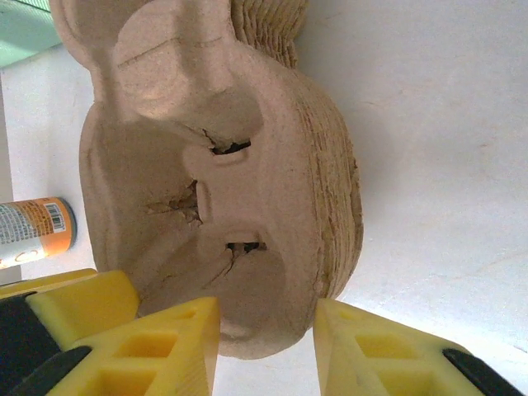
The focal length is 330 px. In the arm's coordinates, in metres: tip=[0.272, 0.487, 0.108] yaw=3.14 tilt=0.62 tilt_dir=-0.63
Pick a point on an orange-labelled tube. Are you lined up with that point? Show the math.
Orange-labelled tube: pixel (33, 233)
Where the gripper would land, going straight down: (275, 307)
Gap right in the image ≈ -0.250 m
Gap up in the image ≈ -0.016 m, ignoring height (the point only appears above the landing spot because of the viewpoint)
Image right, in the arm's axes = (cos(yaw), sin(yaw)) = (cos(3.14), sin(3.14)) = (-1.000, 0.002)
Image up, in the arm's axes = (-sin(yaw), cos(yaw)) = (-0.002, -1.000)
Move = gap right · image right + gap up · image up = -0.250 · (-1.000, 0.002) + (-0.016) · (-0.002, -1.000) = (0.250, 0.015) m
Target = tip + move = (0.272, 0.487) + (0.250, 0.015) = (0.522, 0.502) m
Length of the move = √(0.250² + 0.015²) = 0.250 m
Lined up (within 0.02 m)? 0.250 ≥ 0.02, so no
